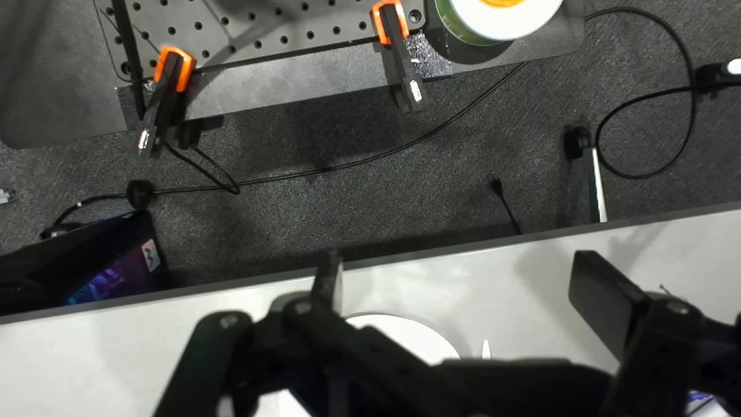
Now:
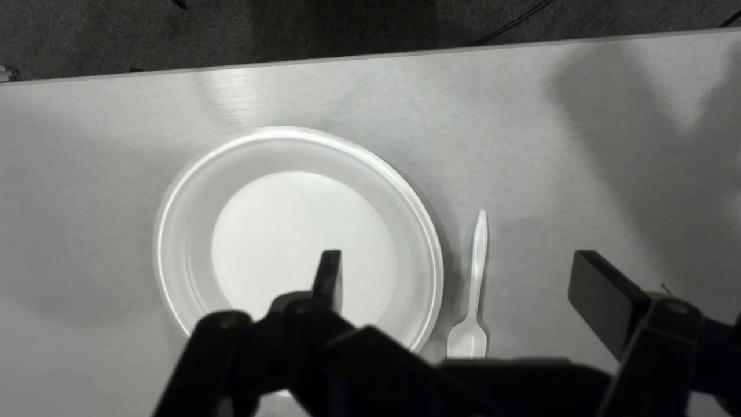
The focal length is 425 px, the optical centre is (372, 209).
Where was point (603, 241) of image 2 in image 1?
[558, 347]
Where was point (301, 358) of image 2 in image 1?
on the gripper
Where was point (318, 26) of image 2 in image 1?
[299, 128]
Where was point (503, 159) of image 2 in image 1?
[496, 309]
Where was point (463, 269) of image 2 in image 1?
hidden
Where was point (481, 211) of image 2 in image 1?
[484, 341]
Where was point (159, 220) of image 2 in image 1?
hidden
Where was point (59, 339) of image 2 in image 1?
out of view
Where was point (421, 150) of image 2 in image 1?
[447, 310]
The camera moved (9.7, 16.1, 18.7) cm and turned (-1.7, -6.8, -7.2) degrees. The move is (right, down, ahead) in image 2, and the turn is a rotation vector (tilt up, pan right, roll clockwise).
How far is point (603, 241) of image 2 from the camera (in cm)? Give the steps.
Same point in image 1: (558, 347)
Lens distortion: small
With the camera's turn undone = (558, 347) rotated by (1.7, 6.8, 7.2) degrees = (600, 367)
Parallax in y = 367 − 241 = 126 px
Pixels from centre = 367 − 209 = 158 px
Depth = (focal length × move down − pixels from centre × move ahead) / parallax = (425 × 16.1 − 158 × 18.7) / 126 = (6842.5 − 2954.6) / 126 = 3887.9 / 126 = 30.9 cm
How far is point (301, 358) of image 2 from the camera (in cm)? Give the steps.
Same point in image 1: it moves with the camera, so can't triangulate
Depth ≈ 11.3 cm
